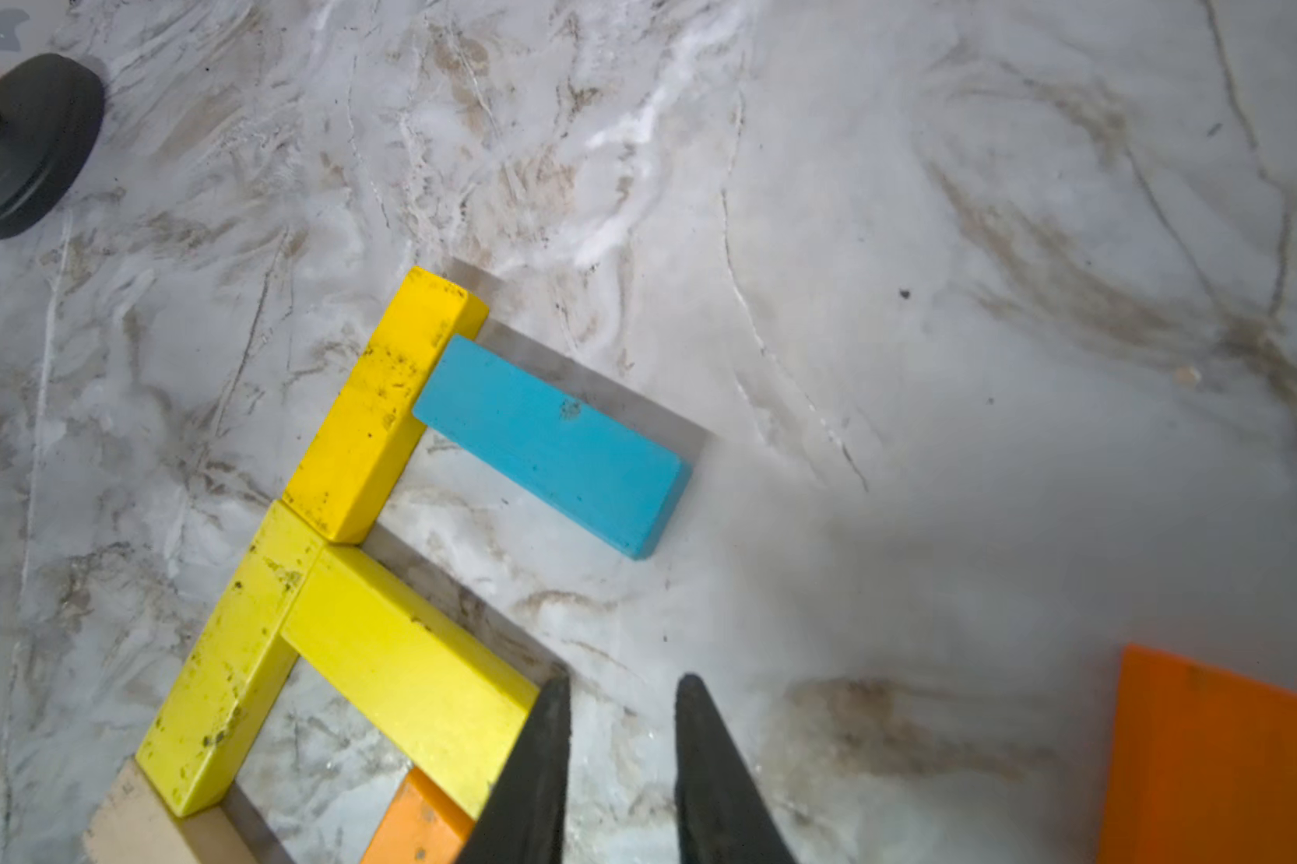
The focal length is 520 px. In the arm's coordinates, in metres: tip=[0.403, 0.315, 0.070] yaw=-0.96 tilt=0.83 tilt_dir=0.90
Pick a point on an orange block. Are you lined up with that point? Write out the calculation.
Orange block: at (1219, 770)
Spot straight below the gripper: (684, 671)
Error right in the picture: about 0.103 m
Error up in the picture: about -0.010 m
Picture right, in the arm's axes = (cos(yaw), sin(yaw)) = (cos(-0.96), sin(-0.96)) = (0.574, -0.819)
Picture up, in the arm's axes = (-sin(yaw), cos(yaw)) = (0.819, 0.574)
Move = error right * picture right + error up * picture up = 0.103 * (0.574, -0.819) + (-0.010) * (0.819, 0.574) = (0.051, -0.090) m
New position = tip + move = (0.403, 0.315) + (0.051, -0.090) = (0.454, 0.225) m
Distance to move = sqrt(0.051^2 + (-0.090)^2) = 0.103 m
Lined up (within 0.02 m)? 0.103 >= 0.02, so no
